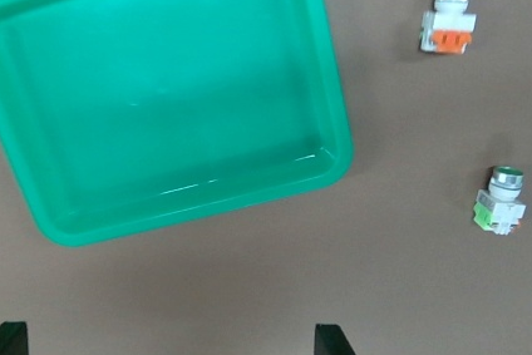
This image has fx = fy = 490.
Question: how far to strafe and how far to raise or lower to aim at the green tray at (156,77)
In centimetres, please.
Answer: left by 3.6 centimeters; up by 10.6 centimeters

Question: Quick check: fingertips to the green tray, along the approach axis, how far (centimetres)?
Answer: 32.0 centimeters

